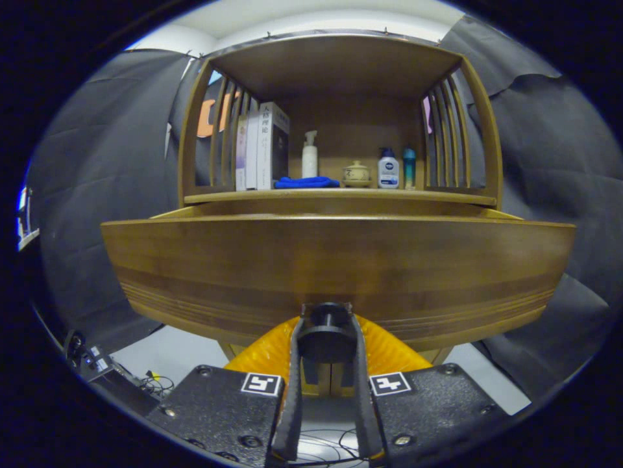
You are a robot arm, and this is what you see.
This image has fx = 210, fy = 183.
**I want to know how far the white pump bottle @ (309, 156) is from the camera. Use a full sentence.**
As far as I can tell, the white pump bottle @ (309, 156) is 23.7 inches from the camera.

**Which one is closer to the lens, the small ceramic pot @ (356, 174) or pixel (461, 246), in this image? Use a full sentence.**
Looking at the small ceramic pot @ (356, 174) and pixel (461, 246), what sits nearer the lens is pixel (461, 246).

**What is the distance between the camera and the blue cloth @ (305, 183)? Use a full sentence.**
The camera sees the blue cloth @ (305, 183) at a depth of 21.5 inches.

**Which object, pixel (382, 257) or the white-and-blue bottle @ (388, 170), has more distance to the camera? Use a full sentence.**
Of pixel (382, 257) and the white-and-blue bottle @ (388, 170), the one farther from the camera is the white-and-blue bottle @ (388, 170).

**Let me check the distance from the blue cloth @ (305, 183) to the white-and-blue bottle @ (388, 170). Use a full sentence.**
In the real scene, the blue cloth @ (305, 183) and the white-and-blue bottle @ (388, 170) are separated by 10.3 inches, point to point.

